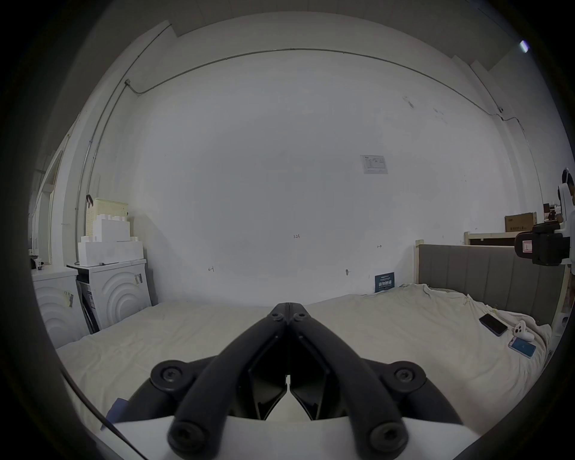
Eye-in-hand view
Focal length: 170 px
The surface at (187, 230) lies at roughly 117.1cm from the camera.
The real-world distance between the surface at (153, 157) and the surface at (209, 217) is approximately 95.0cm.
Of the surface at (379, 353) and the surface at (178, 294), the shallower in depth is the surface at (379, 353).
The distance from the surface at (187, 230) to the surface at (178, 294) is 54.2cm.
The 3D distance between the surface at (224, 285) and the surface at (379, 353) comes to 105.8cm.
